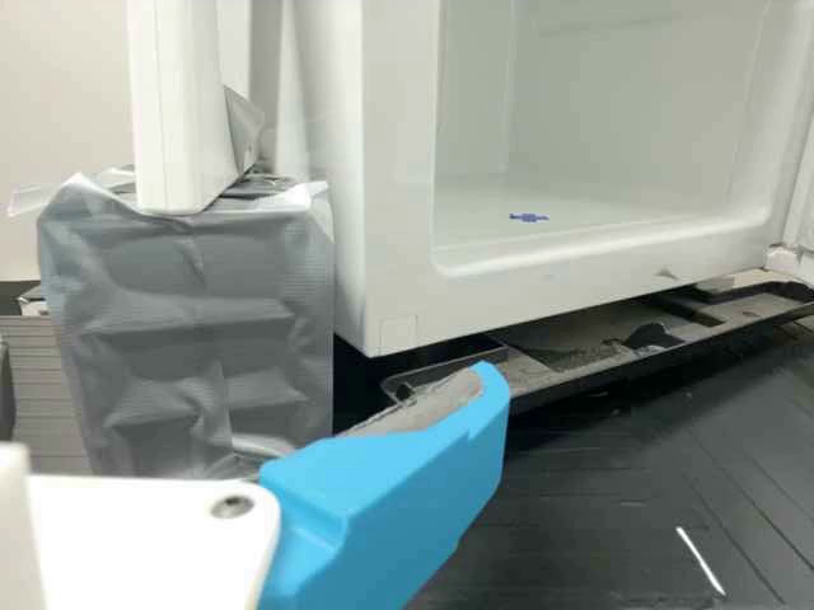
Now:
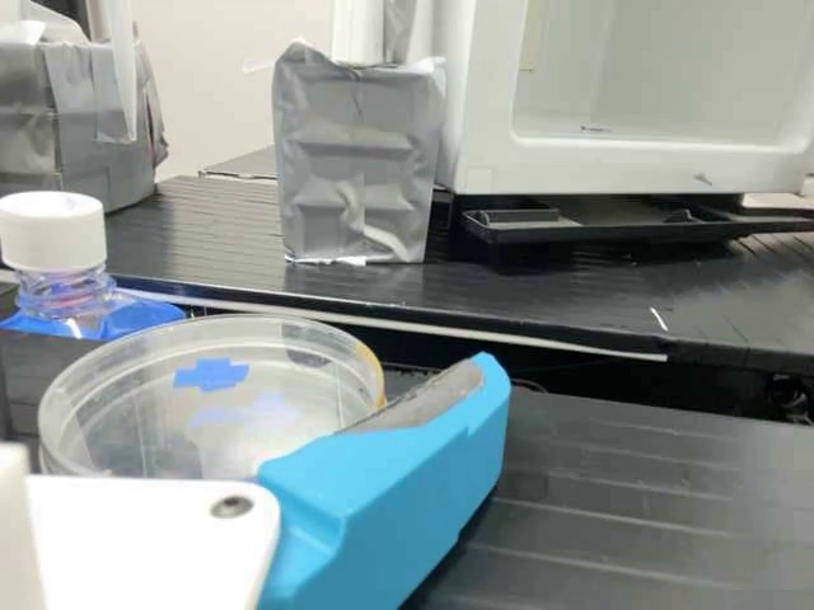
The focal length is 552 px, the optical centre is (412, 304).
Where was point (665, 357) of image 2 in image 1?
out of view
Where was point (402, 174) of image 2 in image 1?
[282, 354]
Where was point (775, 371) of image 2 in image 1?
out of view
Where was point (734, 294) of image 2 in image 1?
[762, 459]
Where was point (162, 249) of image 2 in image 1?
out of view
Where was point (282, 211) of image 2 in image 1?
[89, 441]
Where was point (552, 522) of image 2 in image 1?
out of view
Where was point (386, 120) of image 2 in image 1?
[244, 283]
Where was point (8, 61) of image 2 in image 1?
out of view
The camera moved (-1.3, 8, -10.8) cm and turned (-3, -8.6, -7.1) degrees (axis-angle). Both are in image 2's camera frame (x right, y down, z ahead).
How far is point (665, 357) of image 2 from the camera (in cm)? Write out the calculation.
Same point in image 1: out of view, so can't triangulate
Estimated depth ≈ 26.3 cm
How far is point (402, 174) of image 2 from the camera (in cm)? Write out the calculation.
Same point in image 1: (282, 354)
Lens distortion: small
Corrected for the turn = (282, 354) rotated by (3, 8.6, 7.1) degrees = (364, 313)
Parallax in y = 313 - 174 = 139 px
Pixels from centre = 313 - 304 = 9 px
Depth = (focal length * move down - pixels from centre * move ahead) / parallax = (552 * 8 - 9 * (-10.8)) / 139 = (4416 - (-97.2)) / 139 = 4513.2 / 139 = 32.5 cm
